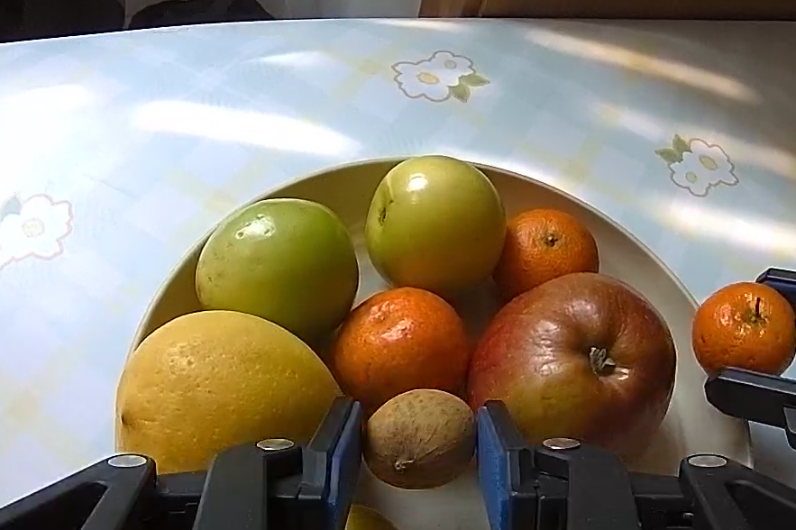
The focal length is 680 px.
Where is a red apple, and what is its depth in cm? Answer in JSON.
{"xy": [580, 359], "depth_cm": 16.8}
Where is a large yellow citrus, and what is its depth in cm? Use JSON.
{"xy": [209, 383], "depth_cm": 14.9}
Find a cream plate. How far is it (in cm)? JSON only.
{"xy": [444, 521], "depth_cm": 19.3}
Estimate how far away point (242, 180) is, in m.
0.260
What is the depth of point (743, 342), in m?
0.191
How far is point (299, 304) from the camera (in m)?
0.189
